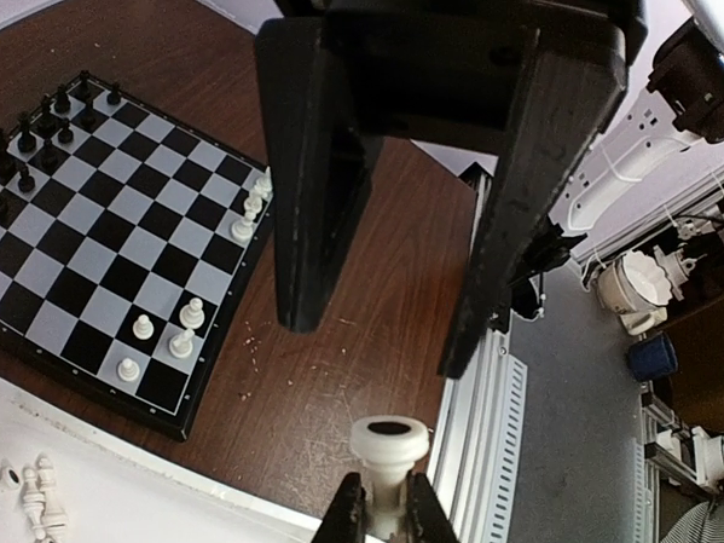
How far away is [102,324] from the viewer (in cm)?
25.8

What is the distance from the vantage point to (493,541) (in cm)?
34.6

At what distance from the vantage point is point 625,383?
63.7cm

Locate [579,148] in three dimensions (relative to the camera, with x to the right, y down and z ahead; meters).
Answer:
(0.043, -0.025, 0.071)

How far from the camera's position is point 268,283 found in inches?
14.54

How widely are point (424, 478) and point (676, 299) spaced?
1.402m

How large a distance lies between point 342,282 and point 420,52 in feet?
1.096

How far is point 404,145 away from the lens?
0.604 m

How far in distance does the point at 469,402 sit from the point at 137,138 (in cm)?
44.4

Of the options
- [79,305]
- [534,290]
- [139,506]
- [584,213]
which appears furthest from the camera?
[534,290]

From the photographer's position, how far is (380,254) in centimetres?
46.3

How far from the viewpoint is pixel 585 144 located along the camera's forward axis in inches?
2.78

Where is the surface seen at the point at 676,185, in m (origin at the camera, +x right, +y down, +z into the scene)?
(0.549, -0.155, 0.557)

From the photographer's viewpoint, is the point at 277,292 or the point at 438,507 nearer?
the point at 438,507

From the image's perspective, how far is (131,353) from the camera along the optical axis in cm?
26.1

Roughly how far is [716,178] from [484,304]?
73.7 centimetres

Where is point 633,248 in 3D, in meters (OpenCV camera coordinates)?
(0.540, -0.049, 0.687)

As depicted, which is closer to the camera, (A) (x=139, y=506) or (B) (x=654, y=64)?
(A) (x=139, y=506)

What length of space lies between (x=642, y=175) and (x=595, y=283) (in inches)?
18.07

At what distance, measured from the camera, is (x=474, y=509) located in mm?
356

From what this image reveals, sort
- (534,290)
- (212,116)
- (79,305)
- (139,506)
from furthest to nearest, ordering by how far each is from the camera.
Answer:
(534,290) > (212,116) > (79,305) > (139,506)

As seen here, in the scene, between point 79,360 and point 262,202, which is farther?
point 262,202

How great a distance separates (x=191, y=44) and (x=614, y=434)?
0.878m
